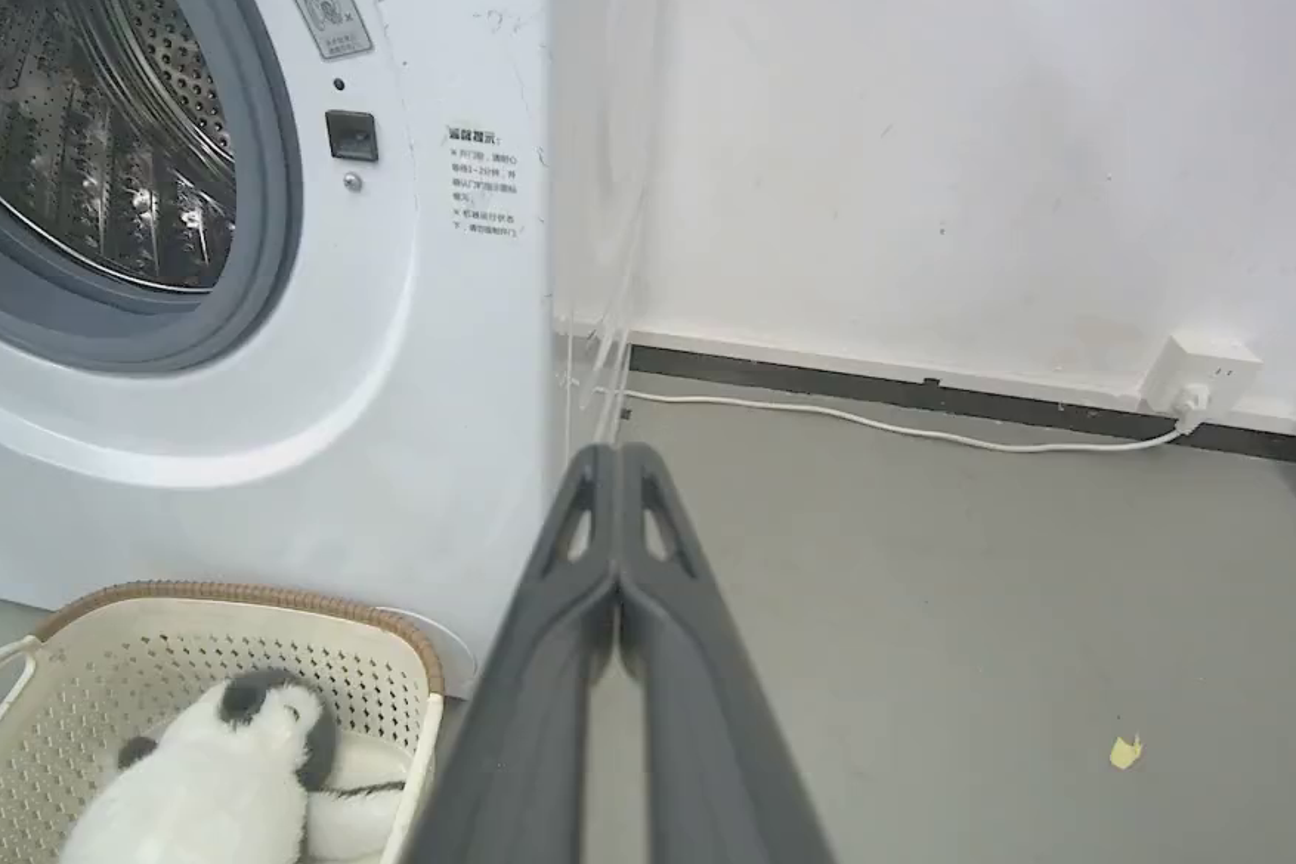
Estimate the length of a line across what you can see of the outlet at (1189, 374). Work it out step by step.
Physical span ≈ 10.8 cm
Opposite edges: (1154, 366), (1246, 389)
Span in the image = √((1246 - 1154)² + (389 - 366)²) = 95 px
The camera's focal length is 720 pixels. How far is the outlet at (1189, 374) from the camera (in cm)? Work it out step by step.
Depth = focal length · physical span / span in the image = 720 · 10.8 / 95 = 81.9 cm
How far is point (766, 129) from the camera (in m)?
0.78
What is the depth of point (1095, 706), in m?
0.64
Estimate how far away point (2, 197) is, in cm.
50.3
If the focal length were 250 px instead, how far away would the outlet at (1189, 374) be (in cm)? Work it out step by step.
Depth = focal length · physical span / span in the image = 250 · 10.8 / 95 = 28.4 cm
